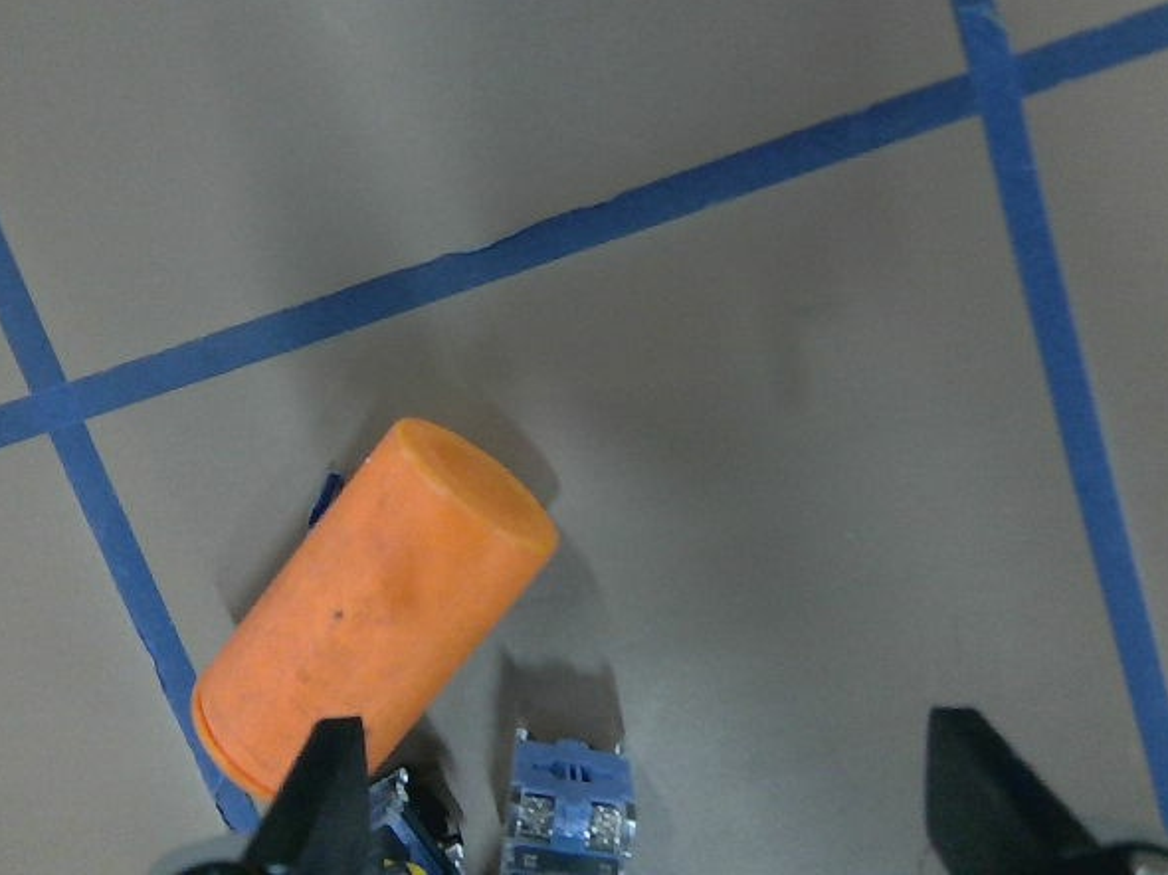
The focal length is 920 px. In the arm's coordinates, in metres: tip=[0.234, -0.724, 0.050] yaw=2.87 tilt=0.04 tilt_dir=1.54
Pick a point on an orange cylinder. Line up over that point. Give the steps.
Orange cylinder: at (432, 539)
Where the gripper would land: (618, 605)
Offset right in the image ≈ -0.038 m
Offset up in the image ≈ 0.029 m
Image right, in the arm's axes = (cos(yaw), sin(yaw)) = (cos(2.87), sin(2.87)) = (-0.963, 0.268)
Image up, in the arm's axes = (-sin(yaw), cos(yaw)) = (-0.268, -0.963)
Move = offset right × image right + offset up × image up = -0.038 × (-0.963, 0.268) + 0.029 × (-0.268, -0.963) = (0.029, -0.038) m
New position = tip + move = (0.234, -0.724) + (0.029, -0.038) = (0.263, -0.762) m
Distance to move = √(0.029² + (-0.038)²) = 0.048 m
Lined up already (within 0.02 m)? 0.048 ≥ 0.02, so no
